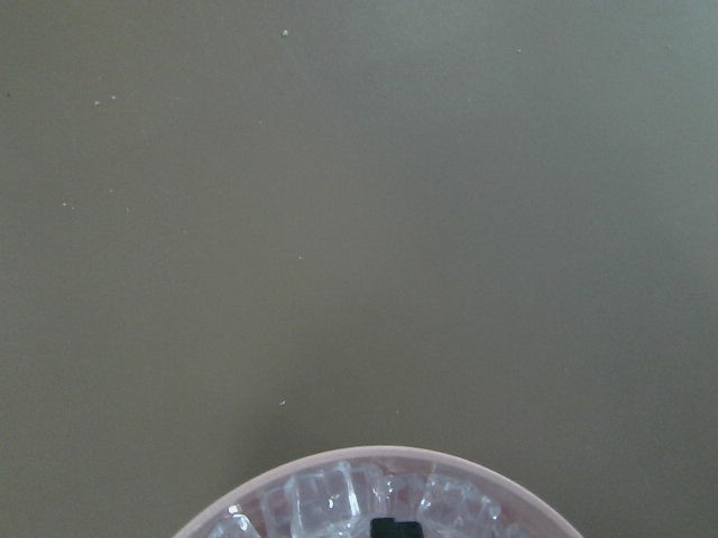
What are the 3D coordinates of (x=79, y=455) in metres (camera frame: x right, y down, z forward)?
(-0.139, 0.091, 0.257)

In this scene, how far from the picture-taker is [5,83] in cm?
30.0

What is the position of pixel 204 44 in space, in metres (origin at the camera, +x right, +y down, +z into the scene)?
(-0.095, -0.141, 0.322)

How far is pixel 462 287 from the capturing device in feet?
0.993

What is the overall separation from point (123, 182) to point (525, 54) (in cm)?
26.7

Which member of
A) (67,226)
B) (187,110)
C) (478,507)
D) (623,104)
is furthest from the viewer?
(623,104)

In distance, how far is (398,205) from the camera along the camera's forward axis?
12.22 inches

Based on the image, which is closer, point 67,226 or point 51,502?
point 51,502

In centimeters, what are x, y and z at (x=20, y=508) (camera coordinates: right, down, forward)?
(-16.3, 11.4, 24.9)

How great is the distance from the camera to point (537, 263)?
312 mm

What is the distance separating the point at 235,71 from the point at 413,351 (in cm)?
20.0

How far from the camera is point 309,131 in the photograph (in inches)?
12.42

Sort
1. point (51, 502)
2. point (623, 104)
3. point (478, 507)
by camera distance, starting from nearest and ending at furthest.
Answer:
1. point (478, 507)
2. point (51, 502)
3. point (623, 104)

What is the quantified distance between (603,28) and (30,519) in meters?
0.450

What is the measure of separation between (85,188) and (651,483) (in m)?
0.354

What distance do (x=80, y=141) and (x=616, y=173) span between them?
0.326 metres

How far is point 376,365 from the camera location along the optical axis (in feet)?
0.937

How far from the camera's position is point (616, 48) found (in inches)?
14.12

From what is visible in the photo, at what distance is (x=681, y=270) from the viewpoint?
32.2 centimetres

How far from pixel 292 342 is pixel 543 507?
149mm

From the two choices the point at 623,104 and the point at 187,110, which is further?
the point at 623,104

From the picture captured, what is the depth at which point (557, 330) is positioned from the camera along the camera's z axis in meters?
0.303

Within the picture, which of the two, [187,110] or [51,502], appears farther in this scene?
[187,110]
